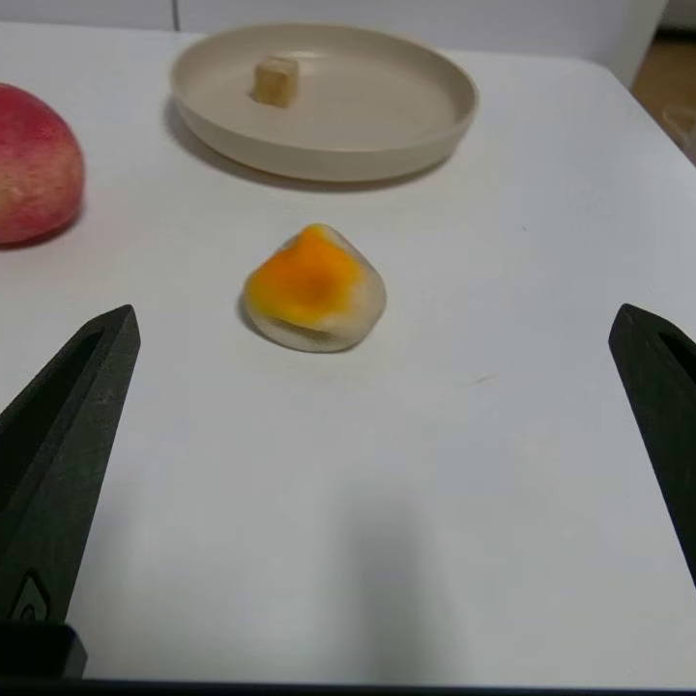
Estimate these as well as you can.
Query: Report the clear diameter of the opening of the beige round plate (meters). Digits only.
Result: 0.203
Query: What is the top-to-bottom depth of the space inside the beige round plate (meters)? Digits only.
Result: 0.028
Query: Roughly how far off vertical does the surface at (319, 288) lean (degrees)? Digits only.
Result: 36
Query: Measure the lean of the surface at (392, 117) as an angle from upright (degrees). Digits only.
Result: 89
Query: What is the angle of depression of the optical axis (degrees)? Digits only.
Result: 45
